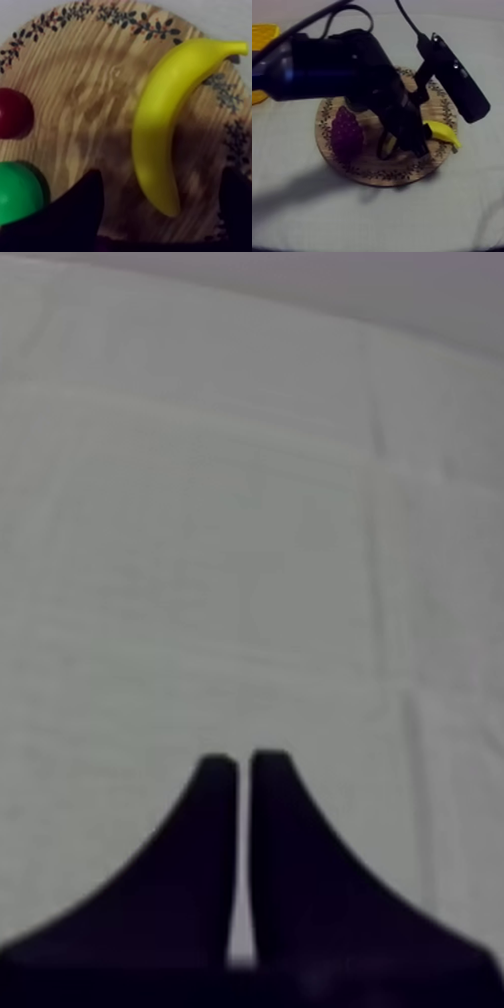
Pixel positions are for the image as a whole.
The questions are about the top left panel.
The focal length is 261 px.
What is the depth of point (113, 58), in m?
0.243
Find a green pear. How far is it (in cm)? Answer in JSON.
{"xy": [10, 192], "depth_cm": 19.7}
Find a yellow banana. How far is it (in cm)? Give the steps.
Location: (167, 114)
Opposite edges: (143, 192), (209, 39)
Apparent size = √((209 − 143)² + (192 − 39)²) = 167 px
True size ≈ 13.7 cm
Distance = focal length × true size ÷ apparent size = 261 × 13.7 ÷ 167 = 21.4 cm
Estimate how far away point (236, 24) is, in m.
0.229
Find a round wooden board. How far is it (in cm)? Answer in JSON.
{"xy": [88, 100], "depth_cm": 24.7}
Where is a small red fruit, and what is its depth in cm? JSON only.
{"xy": [7, 113], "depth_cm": 21.3}
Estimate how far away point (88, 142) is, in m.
0.246
